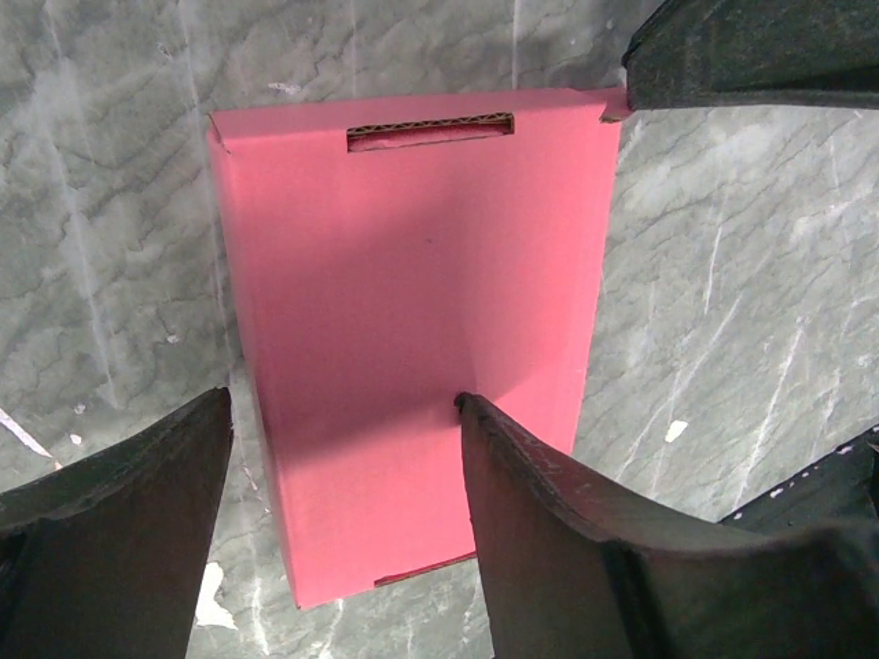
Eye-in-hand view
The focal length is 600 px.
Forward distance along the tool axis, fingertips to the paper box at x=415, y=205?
About 0.6 inches

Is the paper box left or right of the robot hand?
Right

